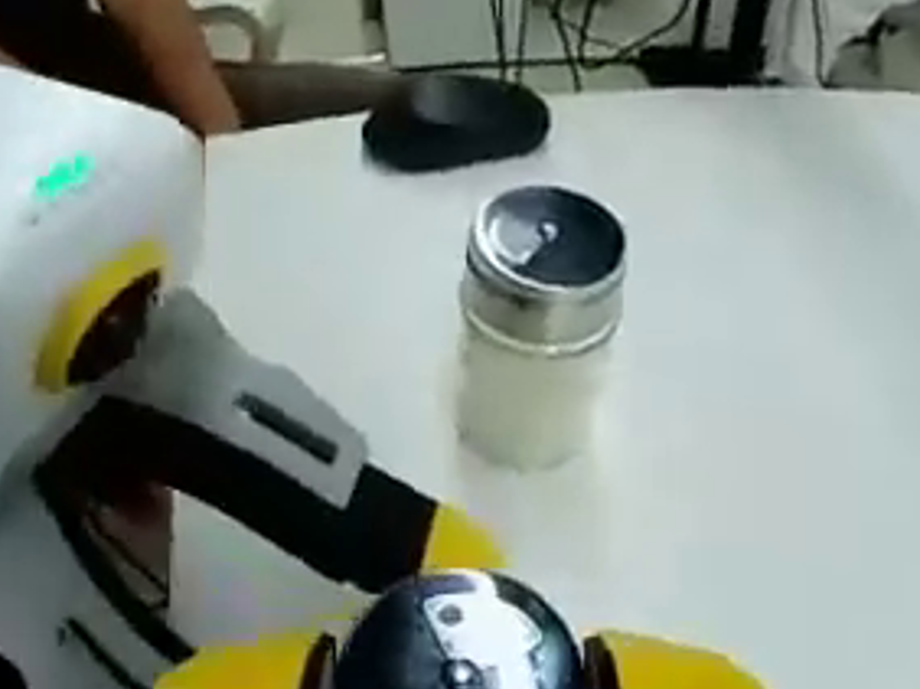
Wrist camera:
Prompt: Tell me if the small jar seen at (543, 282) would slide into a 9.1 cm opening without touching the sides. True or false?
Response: True

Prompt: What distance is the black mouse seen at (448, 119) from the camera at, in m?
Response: Its depth is about 0.353 m.

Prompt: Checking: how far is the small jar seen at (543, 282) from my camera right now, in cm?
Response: Around 17.3 cm.

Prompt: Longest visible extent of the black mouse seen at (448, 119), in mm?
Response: around 99 mm

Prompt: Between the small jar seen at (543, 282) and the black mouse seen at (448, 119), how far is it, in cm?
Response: Straight line: 20.7 cm.

